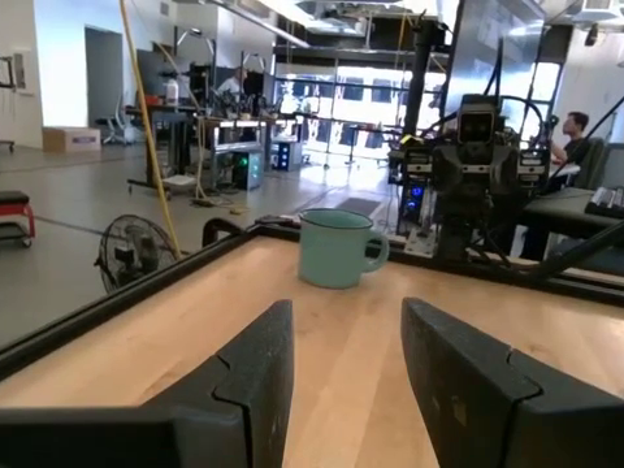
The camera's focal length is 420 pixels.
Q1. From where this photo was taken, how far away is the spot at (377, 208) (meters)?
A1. 4.816

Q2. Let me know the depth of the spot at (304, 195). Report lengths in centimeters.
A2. 512.0

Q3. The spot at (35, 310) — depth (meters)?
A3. 2.139

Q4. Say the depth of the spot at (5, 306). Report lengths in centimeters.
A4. 215.1

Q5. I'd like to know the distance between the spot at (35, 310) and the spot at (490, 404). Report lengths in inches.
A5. 100.9

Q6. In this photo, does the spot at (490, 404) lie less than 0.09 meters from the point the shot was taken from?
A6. Yes

